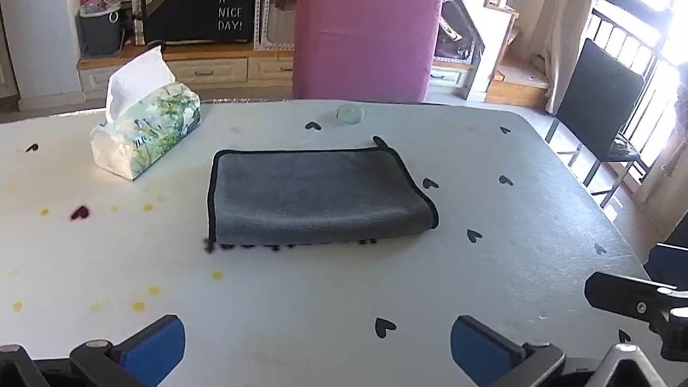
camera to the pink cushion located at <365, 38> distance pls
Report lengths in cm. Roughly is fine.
183cm
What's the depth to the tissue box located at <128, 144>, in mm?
498mm
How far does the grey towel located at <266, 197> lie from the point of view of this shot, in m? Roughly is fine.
0.52m
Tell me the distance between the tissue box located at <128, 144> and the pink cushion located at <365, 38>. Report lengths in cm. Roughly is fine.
164cm
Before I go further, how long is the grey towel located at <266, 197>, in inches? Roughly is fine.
11in
